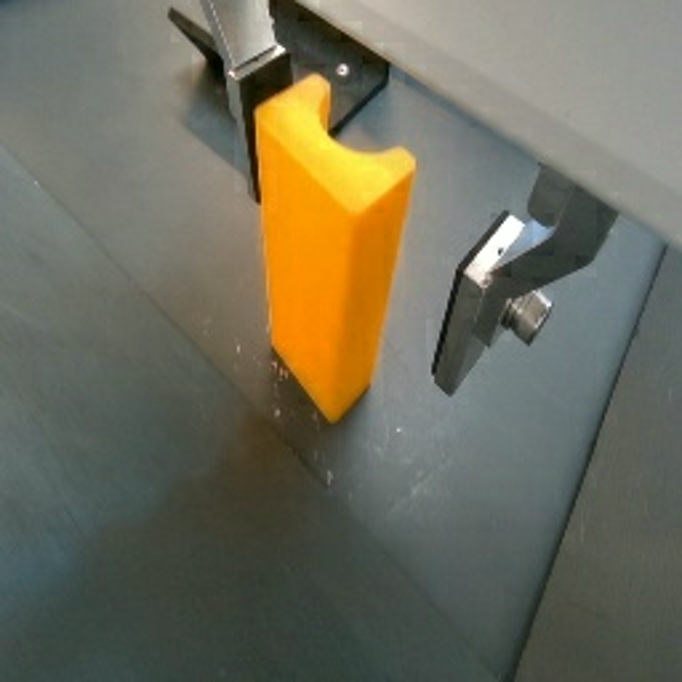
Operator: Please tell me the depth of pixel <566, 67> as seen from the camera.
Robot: 6.1 centimetres
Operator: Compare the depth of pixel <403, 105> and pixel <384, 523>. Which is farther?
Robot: pixel <403, 105>
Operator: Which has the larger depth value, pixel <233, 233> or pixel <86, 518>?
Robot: pixel <233, 233>
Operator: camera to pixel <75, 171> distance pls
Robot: 26.2 centimetres
